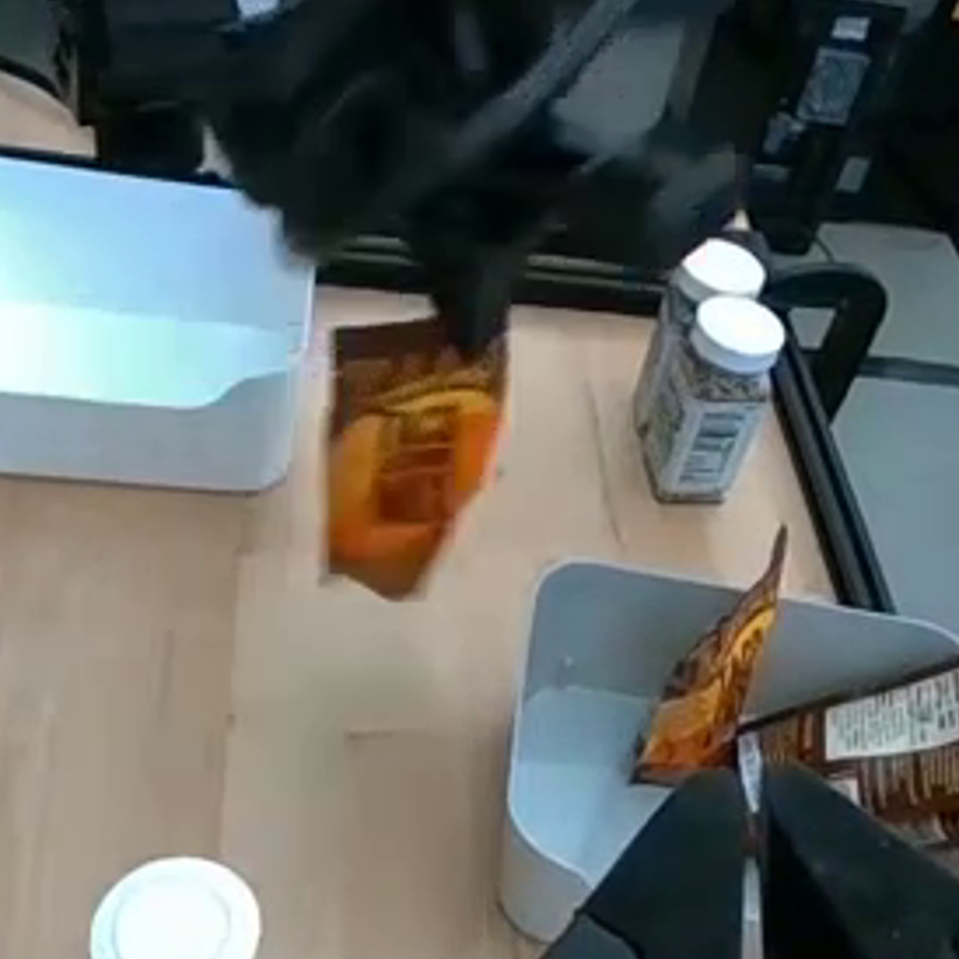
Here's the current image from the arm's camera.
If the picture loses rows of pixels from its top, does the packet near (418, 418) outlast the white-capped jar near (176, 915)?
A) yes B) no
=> B
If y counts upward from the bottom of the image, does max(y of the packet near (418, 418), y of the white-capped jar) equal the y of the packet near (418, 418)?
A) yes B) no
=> A
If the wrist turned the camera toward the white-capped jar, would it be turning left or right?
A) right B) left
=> B
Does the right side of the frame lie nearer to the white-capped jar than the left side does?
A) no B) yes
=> A
